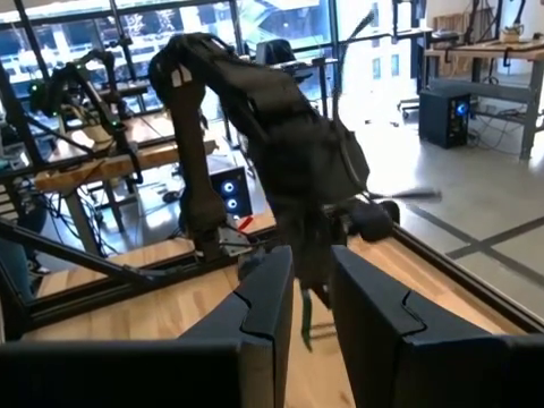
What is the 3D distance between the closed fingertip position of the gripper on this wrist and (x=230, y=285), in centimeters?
62.1

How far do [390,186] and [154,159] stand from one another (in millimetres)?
1913

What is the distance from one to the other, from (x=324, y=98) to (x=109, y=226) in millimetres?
3283

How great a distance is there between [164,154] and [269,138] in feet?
4.53

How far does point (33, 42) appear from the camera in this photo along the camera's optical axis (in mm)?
2202

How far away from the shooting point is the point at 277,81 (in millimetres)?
387

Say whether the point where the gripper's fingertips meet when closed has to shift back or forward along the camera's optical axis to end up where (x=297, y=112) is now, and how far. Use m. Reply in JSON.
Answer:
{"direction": "forward", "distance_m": 0.273}

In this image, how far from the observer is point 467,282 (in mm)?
602

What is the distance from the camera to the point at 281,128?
364 mm

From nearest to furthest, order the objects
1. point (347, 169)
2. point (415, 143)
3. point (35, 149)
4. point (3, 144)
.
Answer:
point (347, 169) → point (35, 149) → point (3, 144) → point (415, 143)

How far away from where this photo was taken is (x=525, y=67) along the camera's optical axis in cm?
308.3

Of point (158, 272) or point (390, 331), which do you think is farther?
point (158, 272)

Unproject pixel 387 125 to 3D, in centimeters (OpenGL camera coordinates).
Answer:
(137.0, 93.7, -434.0)

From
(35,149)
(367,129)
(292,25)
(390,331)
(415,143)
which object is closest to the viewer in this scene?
(390,331)

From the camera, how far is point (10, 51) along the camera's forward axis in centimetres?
338.3

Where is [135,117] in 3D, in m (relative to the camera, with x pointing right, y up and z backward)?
(-0.863, 0.550, -2.354)

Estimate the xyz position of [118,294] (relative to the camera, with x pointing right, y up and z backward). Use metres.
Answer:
(-0.291, -0.171, -0.709)

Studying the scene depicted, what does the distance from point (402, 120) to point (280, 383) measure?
4.59 metres

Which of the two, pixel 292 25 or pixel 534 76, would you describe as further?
pixel 292 25

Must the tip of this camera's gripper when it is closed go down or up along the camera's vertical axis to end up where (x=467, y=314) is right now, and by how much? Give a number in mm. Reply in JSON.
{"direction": "down", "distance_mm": 151}

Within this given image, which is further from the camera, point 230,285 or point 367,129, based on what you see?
point 367,129

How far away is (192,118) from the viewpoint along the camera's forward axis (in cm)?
60.2

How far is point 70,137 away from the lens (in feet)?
6.06

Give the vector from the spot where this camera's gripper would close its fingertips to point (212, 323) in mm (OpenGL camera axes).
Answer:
(-24, -3, 44)

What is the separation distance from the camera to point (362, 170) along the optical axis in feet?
1.12

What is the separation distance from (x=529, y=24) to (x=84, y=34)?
4303 mm

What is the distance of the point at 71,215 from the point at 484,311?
1632mm
